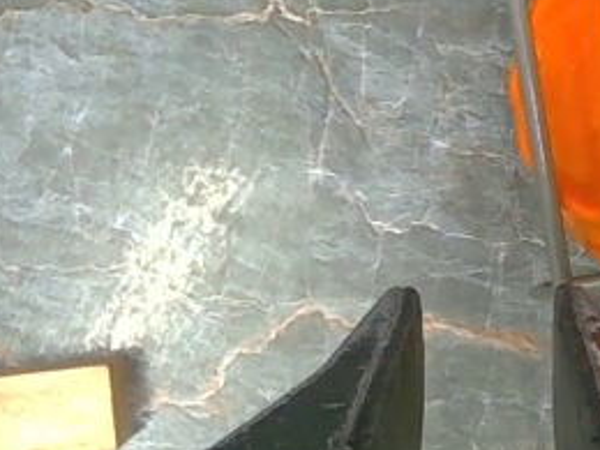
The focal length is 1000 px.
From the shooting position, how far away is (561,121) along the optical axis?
0.213m

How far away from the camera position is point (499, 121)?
1.024 ft

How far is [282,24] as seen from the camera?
314 millimetres

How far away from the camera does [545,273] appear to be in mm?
310

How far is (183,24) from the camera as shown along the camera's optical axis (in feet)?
1.034

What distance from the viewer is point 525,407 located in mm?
310

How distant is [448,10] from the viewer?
31.3cm

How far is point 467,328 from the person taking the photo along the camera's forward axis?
311 millimetres

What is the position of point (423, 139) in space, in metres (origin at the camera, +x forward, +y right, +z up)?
(0.313, 0.039, 0.027)

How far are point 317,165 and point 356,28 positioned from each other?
45 mm

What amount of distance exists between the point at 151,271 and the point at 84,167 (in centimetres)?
3.7

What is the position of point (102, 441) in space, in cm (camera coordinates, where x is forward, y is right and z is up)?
(28.9, -5.2, -5.9)

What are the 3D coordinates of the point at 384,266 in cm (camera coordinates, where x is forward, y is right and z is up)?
(31.2, 2.7, -1.3)

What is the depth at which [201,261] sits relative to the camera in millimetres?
314

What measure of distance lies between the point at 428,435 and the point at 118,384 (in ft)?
0.304

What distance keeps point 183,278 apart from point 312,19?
0.088 m

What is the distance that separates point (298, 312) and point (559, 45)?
13.3 cm

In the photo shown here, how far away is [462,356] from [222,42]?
122 millimetres
